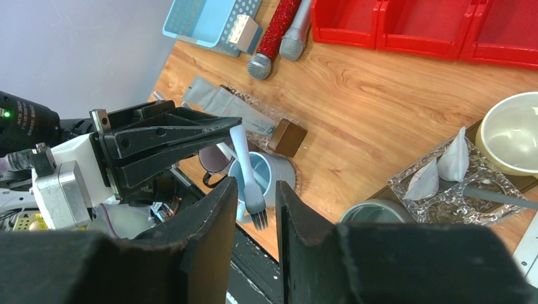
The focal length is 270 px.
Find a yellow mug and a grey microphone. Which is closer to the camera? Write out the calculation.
Yellow mug: pixel (507, 134), depth ≈ 34.8 cm
Grey microphone: pixel (294, 39), depth ≈ 52.3 cm
Comparison: 34.8 < 52.3
Closer: yellow mug
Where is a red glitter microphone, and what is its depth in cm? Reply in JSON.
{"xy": [260, 63], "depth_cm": 55.6}
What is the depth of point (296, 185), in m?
0.521
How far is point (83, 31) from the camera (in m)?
0.653
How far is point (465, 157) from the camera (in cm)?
25.9
